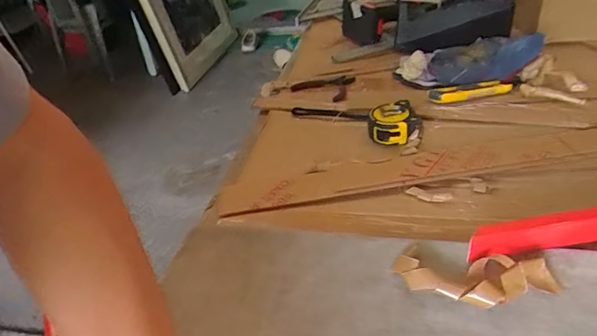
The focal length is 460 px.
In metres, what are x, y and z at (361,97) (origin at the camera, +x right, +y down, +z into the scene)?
(0.105, -0.118, 0.776)

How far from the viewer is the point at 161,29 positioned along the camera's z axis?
2.57m

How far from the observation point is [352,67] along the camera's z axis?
0.86 meters

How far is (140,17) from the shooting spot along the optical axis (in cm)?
255.9

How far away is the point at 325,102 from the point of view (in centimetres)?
73.0

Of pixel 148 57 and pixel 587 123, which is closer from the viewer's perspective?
pixel 587 123

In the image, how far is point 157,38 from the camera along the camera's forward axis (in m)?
2.57

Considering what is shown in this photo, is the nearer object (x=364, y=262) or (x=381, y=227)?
(x=364, y=262)

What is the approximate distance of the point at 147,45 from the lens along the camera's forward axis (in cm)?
263.8

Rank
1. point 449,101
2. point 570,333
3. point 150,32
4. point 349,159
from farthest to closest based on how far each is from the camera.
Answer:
point 150,32
point 449,101
point 349,159
point 570,333

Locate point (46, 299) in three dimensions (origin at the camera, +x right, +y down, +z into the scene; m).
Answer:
(-0.155, 0.081, 0.284)

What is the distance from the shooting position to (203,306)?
415mm

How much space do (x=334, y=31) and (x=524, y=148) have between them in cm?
60.9

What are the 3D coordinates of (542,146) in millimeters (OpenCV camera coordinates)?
(306, -27, 579)

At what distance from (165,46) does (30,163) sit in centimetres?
247.5

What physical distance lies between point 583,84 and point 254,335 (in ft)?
2.07

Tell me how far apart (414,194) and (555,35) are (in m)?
0.73

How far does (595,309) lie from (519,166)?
209 mm

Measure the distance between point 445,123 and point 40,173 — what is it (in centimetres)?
52.6

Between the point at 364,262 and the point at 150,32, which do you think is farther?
the point at 150,32

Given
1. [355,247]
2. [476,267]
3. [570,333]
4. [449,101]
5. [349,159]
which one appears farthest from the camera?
[449,101]

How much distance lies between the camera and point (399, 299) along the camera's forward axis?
0.41 metres

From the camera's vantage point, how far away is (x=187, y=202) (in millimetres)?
1813
